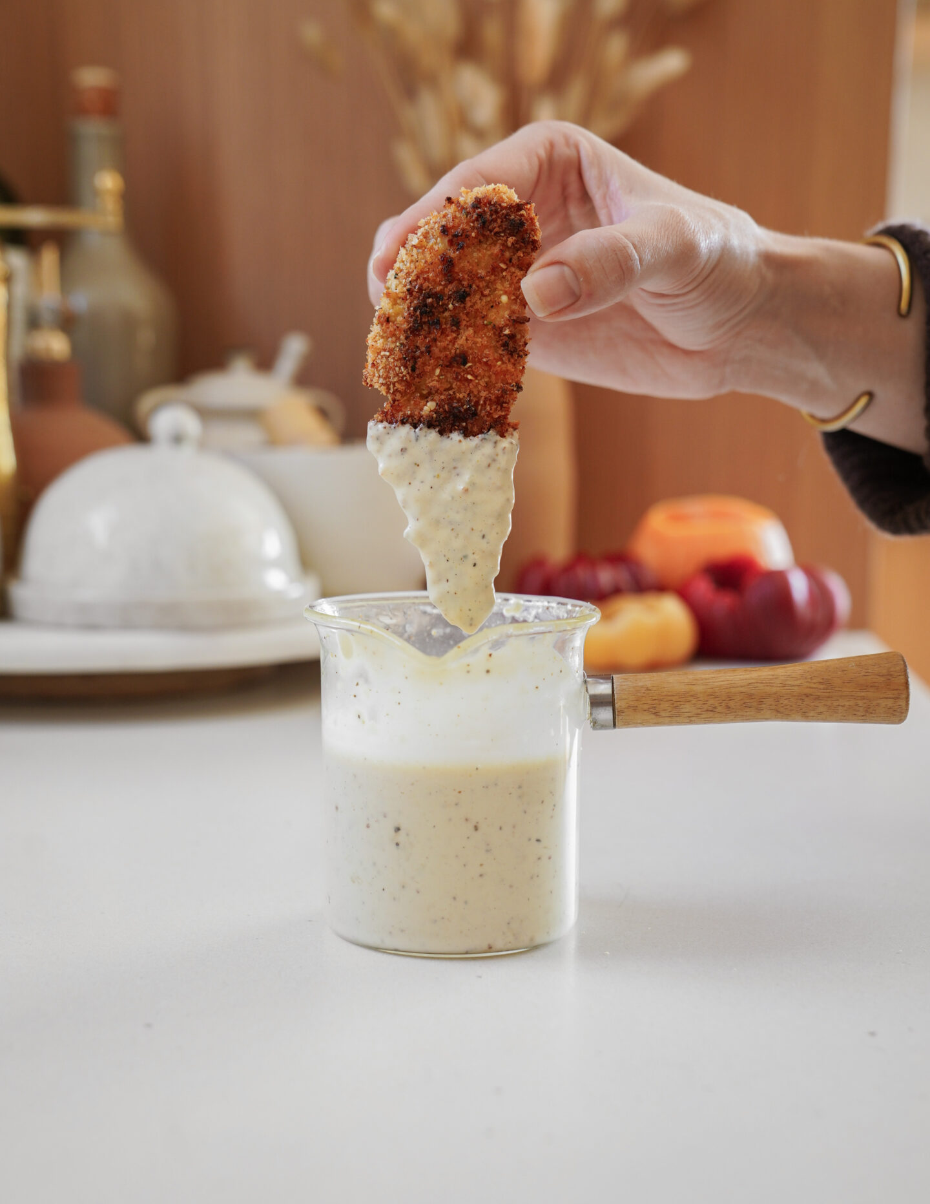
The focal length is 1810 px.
the orange persimmon near [706, 536] major axis length (inches): 3.2
estimated depth of the orange persimmon near [706, 536] (inches): 36.7
